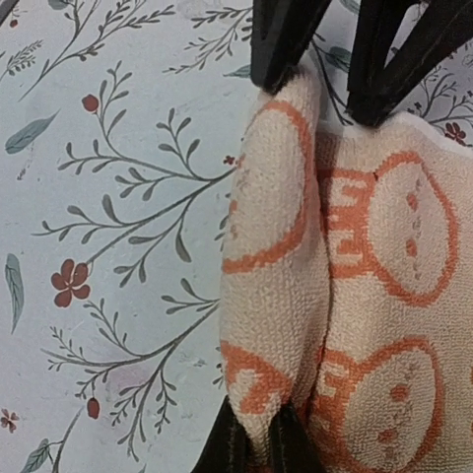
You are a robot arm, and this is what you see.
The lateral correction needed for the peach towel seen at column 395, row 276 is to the right.
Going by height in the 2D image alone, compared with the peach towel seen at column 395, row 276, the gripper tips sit lower.
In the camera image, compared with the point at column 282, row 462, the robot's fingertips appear higher.
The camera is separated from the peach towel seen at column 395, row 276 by 4 inches.
